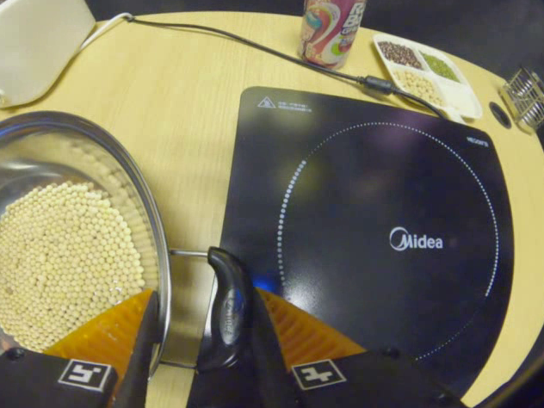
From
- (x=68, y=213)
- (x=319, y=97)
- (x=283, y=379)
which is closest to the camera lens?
(x=283, y=379)

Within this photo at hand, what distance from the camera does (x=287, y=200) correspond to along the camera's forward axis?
0.615ft

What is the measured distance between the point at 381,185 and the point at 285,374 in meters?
0.16

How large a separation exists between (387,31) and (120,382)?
66.5cm

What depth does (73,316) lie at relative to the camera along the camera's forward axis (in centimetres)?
15.4

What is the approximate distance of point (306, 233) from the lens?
0.18 meters

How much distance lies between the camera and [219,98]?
269 mm

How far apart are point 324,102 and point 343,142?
0.151ft

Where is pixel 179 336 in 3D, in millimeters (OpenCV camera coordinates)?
(-62, 114, 178)

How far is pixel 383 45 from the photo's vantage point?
1.083 feet

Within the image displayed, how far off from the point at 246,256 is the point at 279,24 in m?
0.38

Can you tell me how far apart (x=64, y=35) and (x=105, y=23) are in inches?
5.83

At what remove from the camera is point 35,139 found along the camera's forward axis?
0.475 feet

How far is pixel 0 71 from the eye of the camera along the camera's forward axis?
16.0 centimetres

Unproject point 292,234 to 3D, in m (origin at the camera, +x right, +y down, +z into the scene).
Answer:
(0.014, 0.022, 0.180)

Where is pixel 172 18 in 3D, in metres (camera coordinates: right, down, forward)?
(-0.139, -0.344, 0.334)

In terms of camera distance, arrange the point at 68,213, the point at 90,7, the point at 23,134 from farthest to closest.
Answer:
1. the point at 90,7
2. the point at 68,213
3. the point at 23,134

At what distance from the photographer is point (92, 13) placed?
323 millimetres

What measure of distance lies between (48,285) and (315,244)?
0.688 ft

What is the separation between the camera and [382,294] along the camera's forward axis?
16.8cm

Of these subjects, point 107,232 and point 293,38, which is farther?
point 293,38

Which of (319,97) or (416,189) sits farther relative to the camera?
(319,97)

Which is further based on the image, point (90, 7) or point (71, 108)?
point (90, 7)
